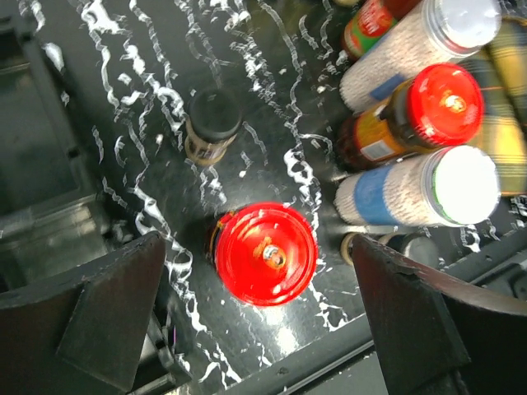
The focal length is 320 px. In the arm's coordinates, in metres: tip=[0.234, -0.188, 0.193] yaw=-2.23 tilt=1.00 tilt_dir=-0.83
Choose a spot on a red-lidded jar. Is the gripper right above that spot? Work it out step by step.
Red-lidded jar: pixel (262, 247)
Spot straight below the gripper: (241, 240)
Gap right in the picture ≈ 0.013 m
Gap up in the picture ≈ -0.004 m
Picture right, in the arm's axes = (cos(yaw), sin(yaw)) = (cos(-2.23), sin(-2.23)) = (-0.612, -0.790)
Picture up, in the arm's axes = (-sin(yaw), cos(yaw)) = (0.790, -0.612)
Move = gap right × picture right + gap up × picture up = 0.013 × (-0.612, -0.790) + (-0.004) × (0.790, -0.612) = (-0.011, -0.008) m
Goal = tip + move = (0.234, -0.188) + (-0.011, -0.008) = (0.223, -0.196) m
Distance to move = √((-0.011)² + (-0.008)²) = 0.014 m
Lined up (within 0.02 m)? 0.014 < 0.02, so yes
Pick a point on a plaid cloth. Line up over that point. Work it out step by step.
Plaid cloth: pixel (500, 136)
Spot straight below the gripper: (241, 240)
Gap right in the picture ≈ 0.337 m
Gap up in the picture ≈ 0.127 m
Picture right, in the arm's axes = (cos(yaw), sin(yaw)) = (cos(-2.23), sin(-2.23)) = (-0.612, -0.790)
Picture up, in the arm's axes = (-sin(yaw), cos(yaw)) = (0.790, -0.612)
Move = gap right × picture right + gap up × picture up = 0.337 × (-0.612, -0.790) + 0.127 × (0.790, -0.612) = (-0.106, -0.344) m
Goal = tip + move = (0.234, -0.188) + (-0.106, -0.344) = (0.128, -0.532) m
Distance to move = √((-0.106)² + (-0.344)²) = 0.360 m
Already lined up (within 0.02 m)? 0.360 ≥ 0.02, so no
